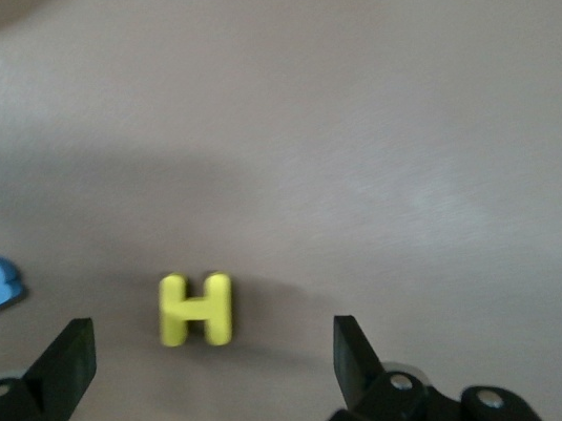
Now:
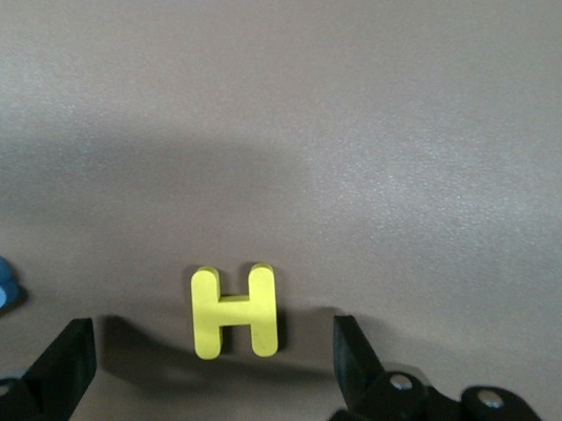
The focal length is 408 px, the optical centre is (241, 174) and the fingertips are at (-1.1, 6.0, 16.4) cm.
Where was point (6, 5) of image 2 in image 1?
[23, 55]
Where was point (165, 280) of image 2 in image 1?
[141, 283]
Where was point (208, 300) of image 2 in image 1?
[174, 300]
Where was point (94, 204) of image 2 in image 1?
[86, 217]
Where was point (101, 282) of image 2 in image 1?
[89, 283]
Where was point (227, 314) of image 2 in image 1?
[189, 311]
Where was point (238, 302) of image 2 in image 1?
[199, 302]
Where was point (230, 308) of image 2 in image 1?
[192, 306]
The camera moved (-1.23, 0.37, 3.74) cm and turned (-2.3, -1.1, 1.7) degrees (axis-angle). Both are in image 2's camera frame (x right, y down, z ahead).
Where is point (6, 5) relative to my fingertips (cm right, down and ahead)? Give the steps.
In image 1: (23, 55)
Lens distortion: small
With the camera's turn undone = (23, 55) rotated by (2.3, 1.1, -1.7) degrees = (27, 45)
Disparity in y = 45 - 5 = 40 px
Pixels from centre = 45 - 174 = -129 px
Depth = (focal length * move down - pixels from centre * move ahead) / disparity = (408 * 0.37 - (-129) * 3.74) / 40 = (150.96 - (-482.46)) / 40 = 633.42 / 40 = 15.8 cm
Right of the camera = (x - centre x) * depth / focal length = (6 - 241) * 15.8 / 408 = -9.1 cm
Down from the camera = (y - centre y) * depth / focal length = (5 - 174) * 15.8 / 408 = -6.5 cm
From the fingertips = (right, down, depth) - fingertips = (-9.1, -6.5, 15.8) - (-1.1, 6.0, 16.4) = (-8.0, -12.5, -0.6) cm
Between the fingers? no
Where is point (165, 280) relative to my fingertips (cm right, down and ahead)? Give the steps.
In image 1: (141, 283)
Lens distortion: small
With the camera's turn undone = (141, 283) rotated by (2.3, 1.1, -1.7) degrees = (153, 268)
Disparity in x = 153 - 165 = -12 px
Pixels from centre = 153 - 241 = -88 px
Depth = (focal length * move right - pixels from centre * move ahead) / disparity = (408 * (-1.23) - (-88) * 3.74) / (-12) = (-501.84 - (-329.12)) / (-12) = -172.72 / (-12) = 14.4 cm
Right of the camera = (x - centre x) * depth / focal length = (165 - 241) * 14.4 / 408 = -2.7 cm
Down from the camera = (y - centre y) * depth / focal length = (280 - 174) * 14.4 / 408 = 3.7 cm
From the fingertips = (right, down, depth) - fingertips = (-2.7, 3.7, 14.4) - (-1.1, 6.0, 16.4) = (-1.6, -2.3, -2.0) cm
Between the fingers? no
